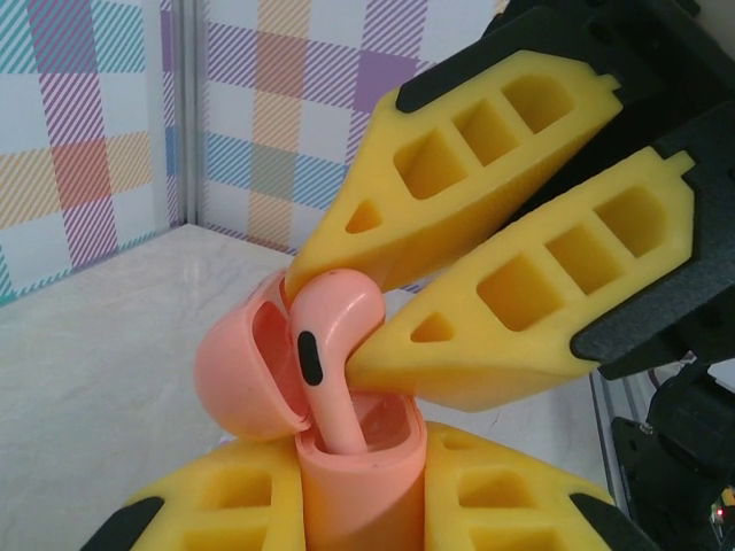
Operator: Depth to the point at x=67, y=21, please.
Options: 0.55 m | 1.03 m
Robot: 0.55 m
Operator: Find which of the point at x=520, y=122 and the point at x=194, y=121 lies farther from the camera.
Options: the point at x=520, y=122 | the point at x=194, y=121
Robot: the point at x=194, y=121
Operator: Tell me how far into the scene the point at x=620, y=526 sits, measured from the camera.
Options: 0.03 m | 0.05 m
Robot: 0.05 m
Operator: What's the camera's distance to the point at x=500, y=468?
Options: 0.07 m | 0.14 m
Robot: 0.07 m
Operator: Say the depth of the point at x=538, y=279.
Options: 0.14 m | 0.07 m
Robot: 0.07 m
Operator: Give the depth of the point at x=649, y=324 relative to the camera.
Options: 0.07 m | 0.14 m
Robot: 0.07 m
